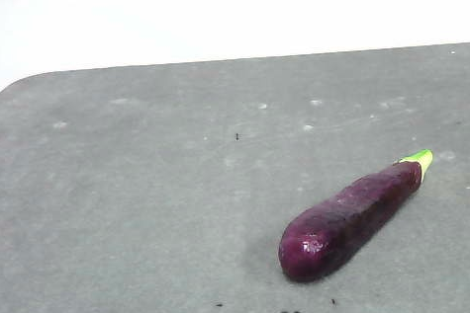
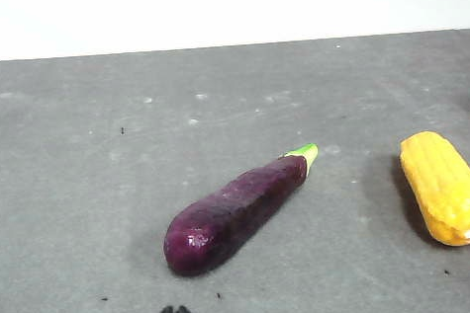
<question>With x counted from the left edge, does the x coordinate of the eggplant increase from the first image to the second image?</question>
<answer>no</answer>
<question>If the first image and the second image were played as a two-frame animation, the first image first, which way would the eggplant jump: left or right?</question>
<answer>left</answer>
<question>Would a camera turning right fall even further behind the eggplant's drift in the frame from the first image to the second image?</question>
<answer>yes</answer>
